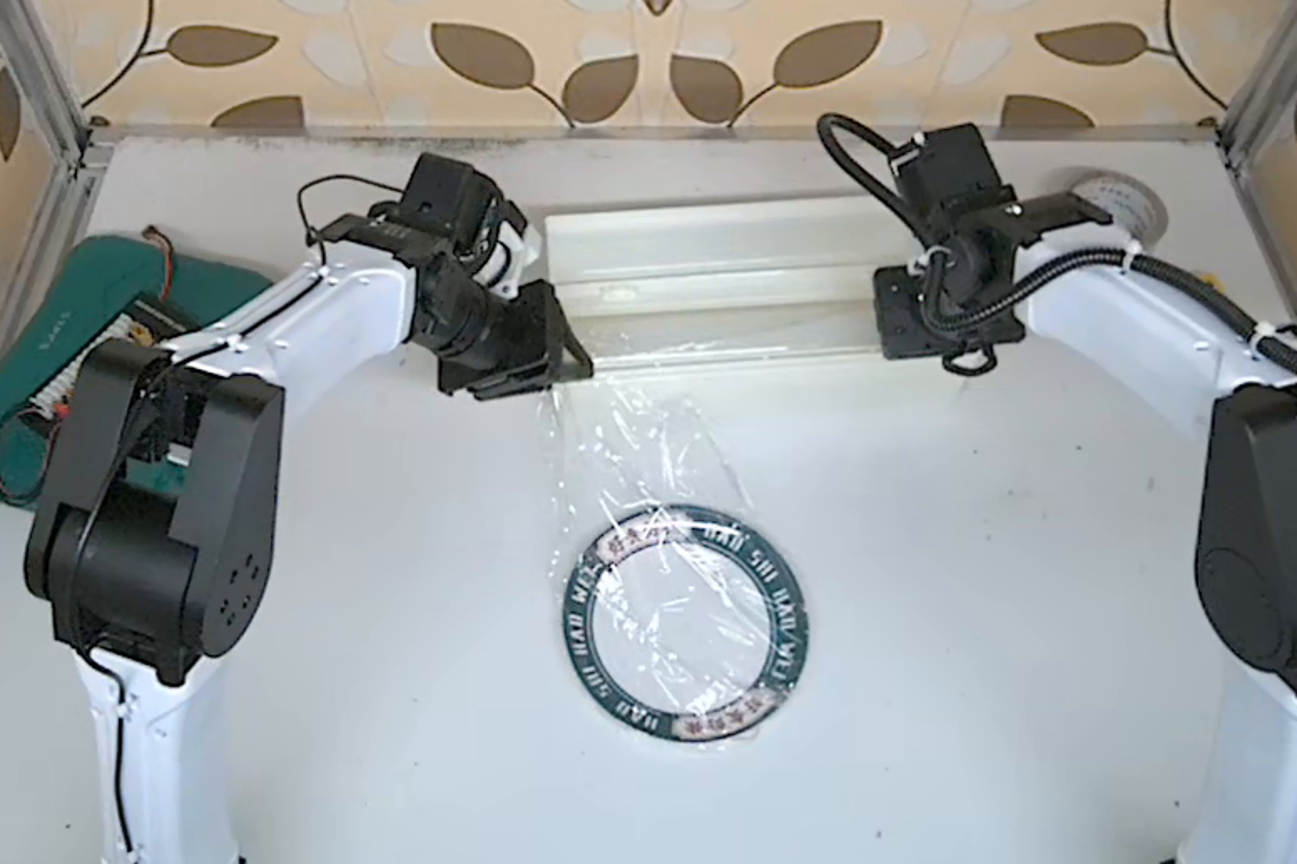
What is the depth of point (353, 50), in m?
1.186
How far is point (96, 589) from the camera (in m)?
0.540
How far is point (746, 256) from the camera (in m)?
1.023
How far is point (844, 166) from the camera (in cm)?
81.2
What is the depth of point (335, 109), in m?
1.244
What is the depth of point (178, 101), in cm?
123.8
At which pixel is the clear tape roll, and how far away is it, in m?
(1129, 206), 1.138 m
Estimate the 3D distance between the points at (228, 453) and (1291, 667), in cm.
46.8
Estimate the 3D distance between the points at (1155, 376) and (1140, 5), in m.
0.649
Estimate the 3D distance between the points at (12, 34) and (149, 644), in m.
0.789
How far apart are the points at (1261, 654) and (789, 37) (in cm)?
75.2
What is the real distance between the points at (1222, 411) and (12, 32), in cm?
105.3
